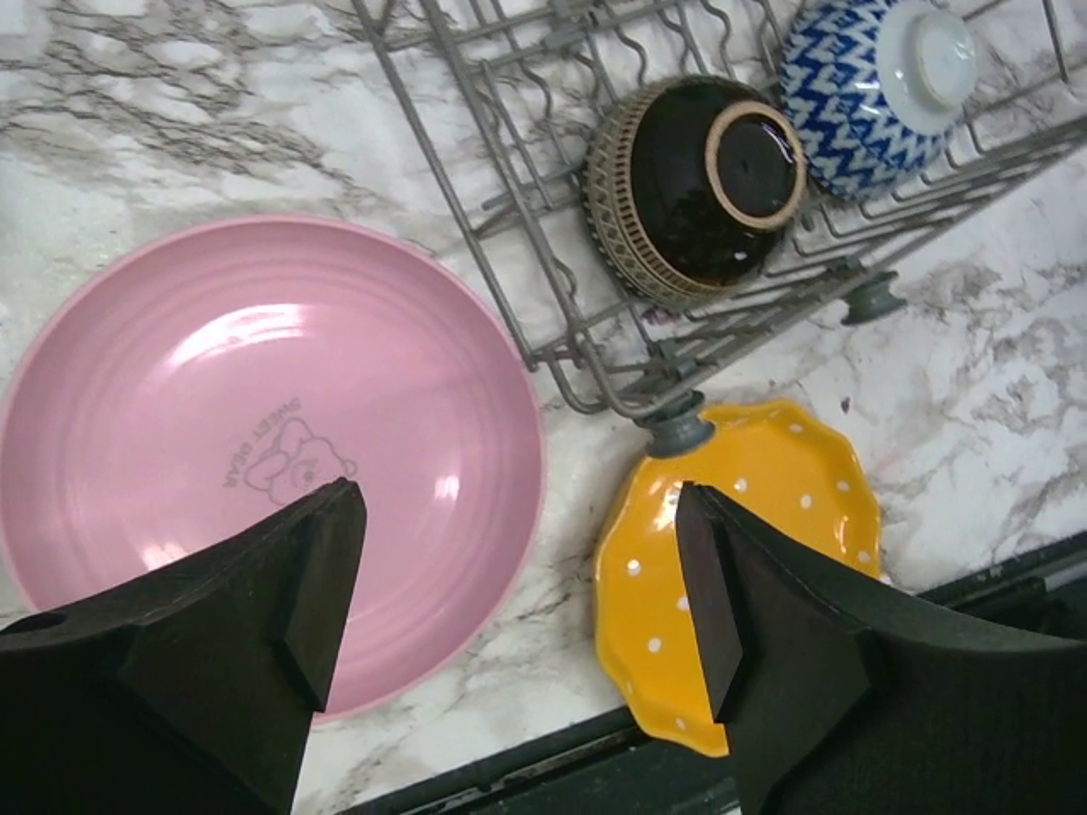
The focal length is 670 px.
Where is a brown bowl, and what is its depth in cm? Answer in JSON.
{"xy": [697, 187], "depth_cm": 28.1}
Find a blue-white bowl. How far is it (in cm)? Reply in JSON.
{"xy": [875, 77], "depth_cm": 33.5}
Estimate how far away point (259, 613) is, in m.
0.094
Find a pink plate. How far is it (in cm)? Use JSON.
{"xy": [255, 442], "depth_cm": 27.1}
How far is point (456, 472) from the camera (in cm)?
30.4
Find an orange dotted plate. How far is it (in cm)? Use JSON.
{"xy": [790, 474], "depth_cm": 38.8}
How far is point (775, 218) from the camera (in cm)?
29.0
